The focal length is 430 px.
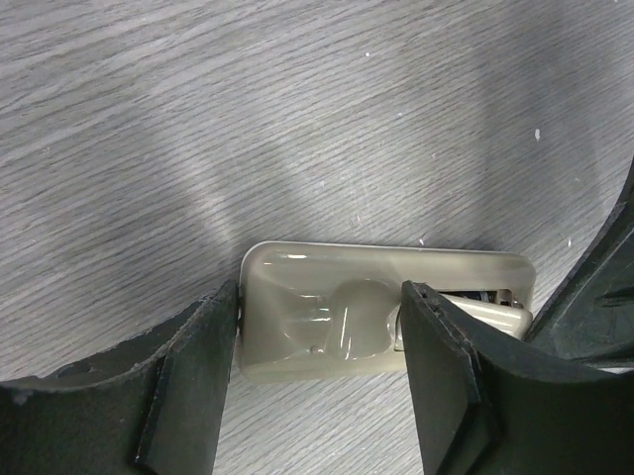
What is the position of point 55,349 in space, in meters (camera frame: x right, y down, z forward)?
(-0.081, 0.035, 0.135)

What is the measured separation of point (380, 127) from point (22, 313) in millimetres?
136

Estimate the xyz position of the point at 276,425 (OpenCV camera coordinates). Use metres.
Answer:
(-0.016, 0.074, 0.169)

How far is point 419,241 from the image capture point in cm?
18.2

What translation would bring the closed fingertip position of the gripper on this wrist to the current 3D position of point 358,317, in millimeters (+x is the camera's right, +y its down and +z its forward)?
(11, 9, 0)

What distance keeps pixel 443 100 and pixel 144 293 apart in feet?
0.452

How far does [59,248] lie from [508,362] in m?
0.127

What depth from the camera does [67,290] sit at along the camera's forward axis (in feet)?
0.441

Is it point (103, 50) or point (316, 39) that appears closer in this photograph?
point (103, 50)

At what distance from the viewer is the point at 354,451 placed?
18.5cm

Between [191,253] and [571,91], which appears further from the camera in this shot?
[571,91]

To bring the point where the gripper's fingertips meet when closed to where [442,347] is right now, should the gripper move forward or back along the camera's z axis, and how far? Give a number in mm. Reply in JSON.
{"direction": "back", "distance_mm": 57}

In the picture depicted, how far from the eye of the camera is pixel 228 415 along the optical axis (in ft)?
0.526

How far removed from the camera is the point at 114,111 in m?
0.132

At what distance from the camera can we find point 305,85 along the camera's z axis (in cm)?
15.3

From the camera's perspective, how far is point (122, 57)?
0.131m

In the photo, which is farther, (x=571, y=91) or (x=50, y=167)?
(x=571, y=91)

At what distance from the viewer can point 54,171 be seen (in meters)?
0.129

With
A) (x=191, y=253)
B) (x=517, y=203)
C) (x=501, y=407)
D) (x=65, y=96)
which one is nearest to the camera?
(x=501, y=407)

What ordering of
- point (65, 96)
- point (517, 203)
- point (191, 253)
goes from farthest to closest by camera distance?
point (517, 203) > point (191, 253) > point (65, 96)

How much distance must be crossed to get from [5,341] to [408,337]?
0.121m

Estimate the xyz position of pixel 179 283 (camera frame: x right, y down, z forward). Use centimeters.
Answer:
(-4.6, 1.6, 14.7)

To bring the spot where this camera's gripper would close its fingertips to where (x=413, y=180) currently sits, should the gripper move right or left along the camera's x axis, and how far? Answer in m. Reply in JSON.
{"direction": "right", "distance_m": 0.037}

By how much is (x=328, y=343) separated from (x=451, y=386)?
6.5 centimetres

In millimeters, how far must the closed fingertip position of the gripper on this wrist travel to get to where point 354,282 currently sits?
10

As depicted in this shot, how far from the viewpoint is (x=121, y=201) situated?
137 mm

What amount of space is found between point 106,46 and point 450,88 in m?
0.128
